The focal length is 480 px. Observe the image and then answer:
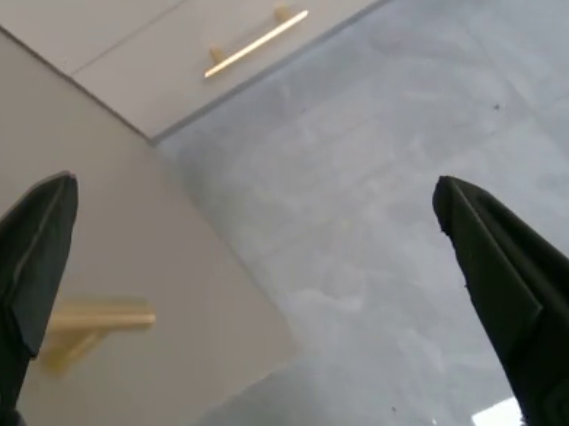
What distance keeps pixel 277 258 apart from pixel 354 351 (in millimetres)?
172

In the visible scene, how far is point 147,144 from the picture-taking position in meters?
0.68

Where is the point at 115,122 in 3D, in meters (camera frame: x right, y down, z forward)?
(-0.218, -0.117, 0.587)

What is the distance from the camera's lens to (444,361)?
0.67 meters

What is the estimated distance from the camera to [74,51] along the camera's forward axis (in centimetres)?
46.3

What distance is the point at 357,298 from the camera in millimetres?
705

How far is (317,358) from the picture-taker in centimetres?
70.1

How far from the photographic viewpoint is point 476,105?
2.365 feet

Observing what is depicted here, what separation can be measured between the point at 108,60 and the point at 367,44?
1.435ft

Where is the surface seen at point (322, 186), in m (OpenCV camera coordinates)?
(0.055, -0.041, 0.746)

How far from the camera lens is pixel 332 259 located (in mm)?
722

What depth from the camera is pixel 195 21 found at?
0.52m

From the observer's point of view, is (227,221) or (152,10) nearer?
(152,10)

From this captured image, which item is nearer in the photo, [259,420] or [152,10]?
[152,10]

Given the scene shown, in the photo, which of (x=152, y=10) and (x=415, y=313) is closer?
(x=152, y=10)

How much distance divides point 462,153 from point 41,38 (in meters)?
0.57

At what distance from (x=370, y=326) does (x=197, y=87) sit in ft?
1.35

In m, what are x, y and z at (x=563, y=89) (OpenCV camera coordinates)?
(0.380, -0.171, 0.701)

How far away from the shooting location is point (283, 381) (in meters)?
0.71

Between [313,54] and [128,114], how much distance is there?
339 mm

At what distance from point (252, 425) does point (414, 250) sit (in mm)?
344
